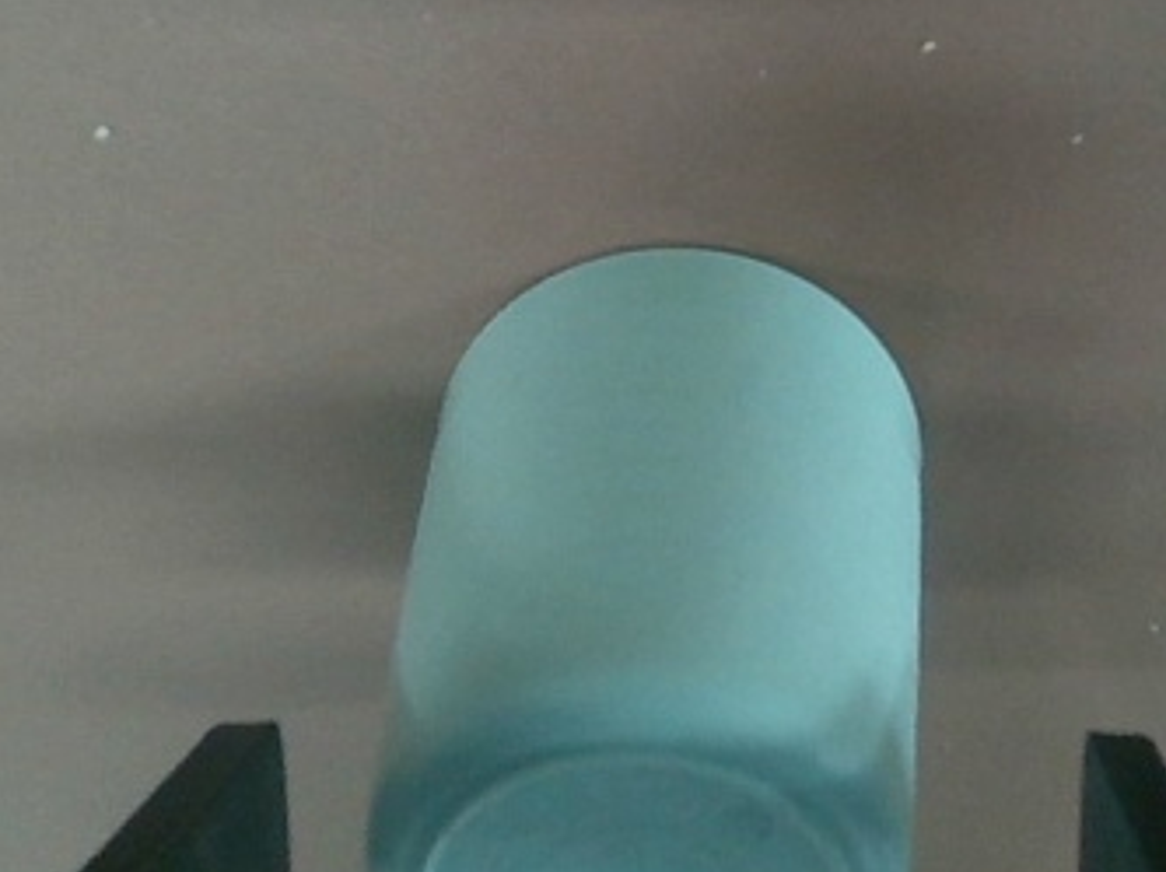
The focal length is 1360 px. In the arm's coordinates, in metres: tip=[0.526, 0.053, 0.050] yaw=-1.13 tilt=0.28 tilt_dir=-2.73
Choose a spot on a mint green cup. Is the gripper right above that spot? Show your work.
Mint green cup: at (649, 765)
Spot straight below the gripper: (696, 764)
Offset right in the picture: about -0.002 m
Offset up in the picture: about 0.026 m
Picture right, in the arm's axes = (cos(yaw), sin(yaw)) = (cos(-1.13), sin(-1.13)) = (0.427, -0.904)
Picture up, in the arm's axes = (-sin(yaw), cos(yaw)) = (0.904, 0.427)
Move = offset right * picture right + offset up * picture up = -0.002 * (0.427, -0.904) + 0.026 * (0.904, 0.427) = (0.023, 0.013) m
Goal = tip + move = (0.526, 0.053) + (0.023, 0.013) = (0.549, 0.066) m
Distance to move = sqrt(0.023^2 + 0.013^2) = 0.026 m
Lined up (within 0.02 m)? 0.026 >= 0.02, so no
